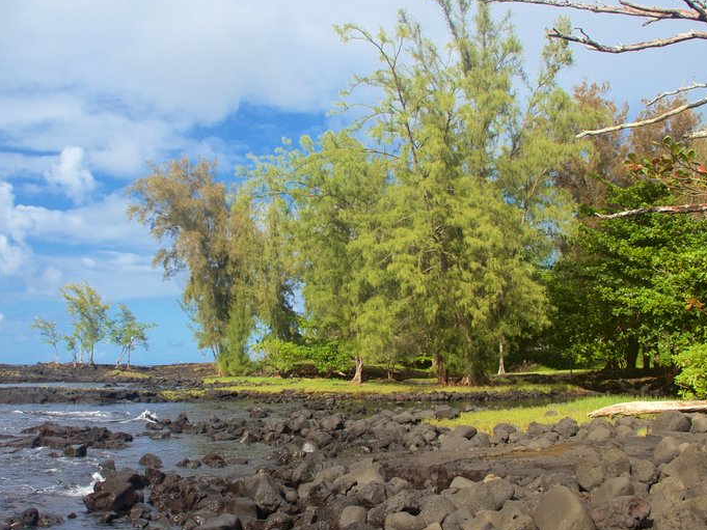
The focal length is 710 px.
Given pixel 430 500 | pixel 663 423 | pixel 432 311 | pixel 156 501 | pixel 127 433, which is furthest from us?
pixel 432 311

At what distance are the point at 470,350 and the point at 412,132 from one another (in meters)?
10.3

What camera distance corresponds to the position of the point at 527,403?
83.6ft

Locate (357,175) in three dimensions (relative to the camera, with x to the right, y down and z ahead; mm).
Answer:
(175, -4403, 35406)

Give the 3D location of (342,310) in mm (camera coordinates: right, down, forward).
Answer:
(-624, 2388, 37398)

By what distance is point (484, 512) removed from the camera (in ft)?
28.2

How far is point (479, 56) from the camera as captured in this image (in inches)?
1416

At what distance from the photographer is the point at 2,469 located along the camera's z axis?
15770 mm

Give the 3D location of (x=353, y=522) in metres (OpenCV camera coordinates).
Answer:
(-0.01, 3.43, 9.52)

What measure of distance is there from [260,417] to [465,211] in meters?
12.7

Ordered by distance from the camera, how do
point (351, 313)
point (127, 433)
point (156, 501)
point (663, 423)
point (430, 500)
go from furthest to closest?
point (351, 313) > point (127, 433) > point (663, 423) > point (156, 501) > point (430, 500)

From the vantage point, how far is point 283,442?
752 inches

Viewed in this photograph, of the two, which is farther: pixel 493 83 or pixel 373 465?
pixel 493 83

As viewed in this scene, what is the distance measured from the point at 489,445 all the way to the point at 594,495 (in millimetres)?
5762

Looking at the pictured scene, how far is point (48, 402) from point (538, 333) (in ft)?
81.4

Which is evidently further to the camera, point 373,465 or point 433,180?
point 433,180

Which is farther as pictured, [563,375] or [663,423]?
[563,375]

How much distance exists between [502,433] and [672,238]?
1414 centimetres

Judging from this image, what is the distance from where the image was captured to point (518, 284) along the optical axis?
31184 millimetres

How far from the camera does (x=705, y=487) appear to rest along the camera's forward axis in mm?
8973

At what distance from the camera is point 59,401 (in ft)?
116

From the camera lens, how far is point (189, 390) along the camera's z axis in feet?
130

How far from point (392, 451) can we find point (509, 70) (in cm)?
2540
